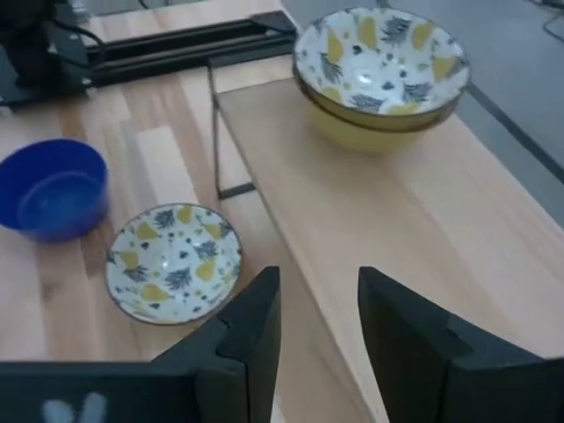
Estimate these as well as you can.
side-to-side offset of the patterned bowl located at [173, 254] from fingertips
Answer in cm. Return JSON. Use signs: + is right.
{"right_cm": -12.4}
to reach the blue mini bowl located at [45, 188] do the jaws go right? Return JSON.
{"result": false}
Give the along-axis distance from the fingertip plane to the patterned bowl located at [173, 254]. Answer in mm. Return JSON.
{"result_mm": 253}
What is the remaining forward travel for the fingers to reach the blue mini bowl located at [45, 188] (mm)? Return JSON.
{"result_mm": 317}
